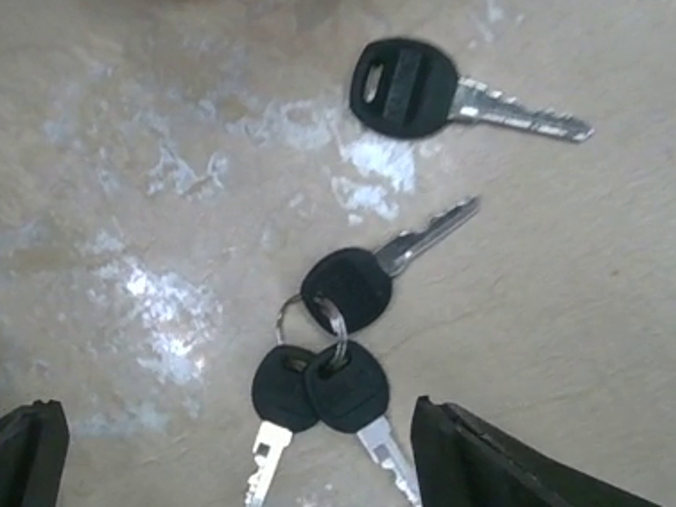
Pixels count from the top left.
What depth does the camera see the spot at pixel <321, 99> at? Close to 224 millimeters.
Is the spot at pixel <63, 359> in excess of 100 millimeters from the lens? Yes
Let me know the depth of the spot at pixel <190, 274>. The camera is 230 millimeters from the spot at pixel <190, 274>.
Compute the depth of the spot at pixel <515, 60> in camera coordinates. It's 215 millimeters away.
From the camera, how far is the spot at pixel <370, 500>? I'd estimate 221 millimeters.
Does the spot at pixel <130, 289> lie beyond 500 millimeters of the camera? No
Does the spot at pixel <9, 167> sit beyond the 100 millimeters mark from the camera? Yes
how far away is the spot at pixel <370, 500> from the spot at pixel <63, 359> Straight line: 103 millimeters.
